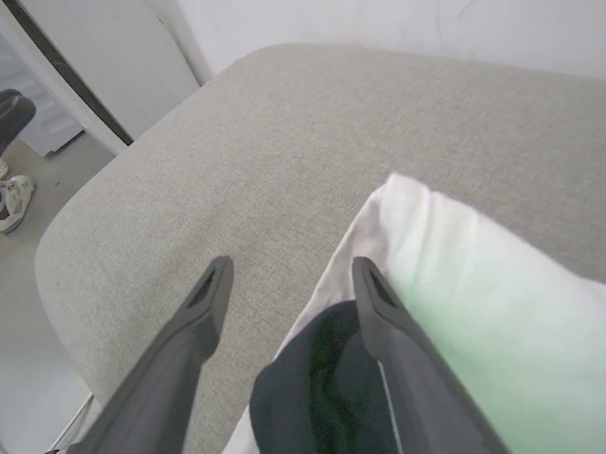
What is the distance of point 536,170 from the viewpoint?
0.704 feet

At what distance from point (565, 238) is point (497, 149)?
3.22 inches

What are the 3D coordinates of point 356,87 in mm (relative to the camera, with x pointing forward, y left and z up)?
(320, -55, 143)

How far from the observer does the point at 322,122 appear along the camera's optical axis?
11.71 inches

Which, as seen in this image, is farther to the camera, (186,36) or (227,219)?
(186,36)

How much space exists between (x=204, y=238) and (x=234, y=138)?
12.3 centimetres

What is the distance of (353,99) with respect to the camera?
30.8 centimetres

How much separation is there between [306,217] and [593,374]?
0.576ft

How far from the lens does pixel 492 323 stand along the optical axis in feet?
0.477

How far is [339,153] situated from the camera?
26.5 centimetres

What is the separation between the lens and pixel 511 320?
5.71 inches

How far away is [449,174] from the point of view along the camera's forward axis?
227 mm

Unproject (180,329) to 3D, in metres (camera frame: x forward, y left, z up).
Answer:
(0.079, 0.031, -0.026)

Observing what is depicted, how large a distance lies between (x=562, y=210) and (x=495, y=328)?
0.104 metres

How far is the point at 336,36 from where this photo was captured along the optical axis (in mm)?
601

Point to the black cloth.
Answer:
(322, 384)

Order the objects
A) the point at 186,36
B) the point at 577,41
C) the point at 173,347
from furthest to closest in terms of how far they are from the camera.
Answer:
the point at 186,36
the point at 577,41
the point at 173,347

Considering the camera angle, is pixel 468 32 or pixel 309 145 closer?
pixel 309 145
